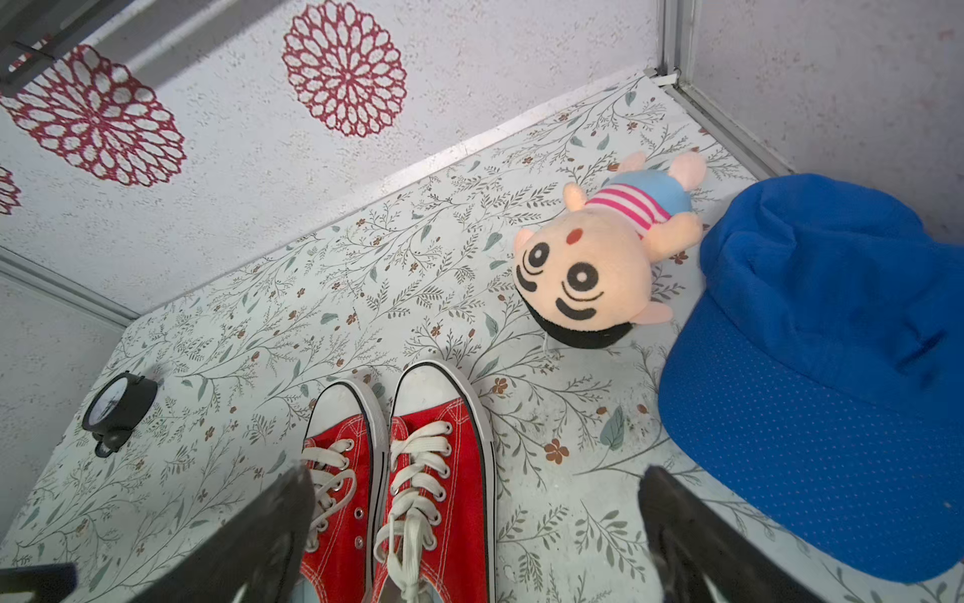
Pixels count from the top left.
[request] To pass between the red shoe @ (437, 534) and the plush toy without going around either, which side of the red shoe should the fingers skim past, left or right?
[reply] right
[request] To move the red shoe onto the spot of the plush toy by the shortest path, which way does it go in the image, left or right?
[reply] right
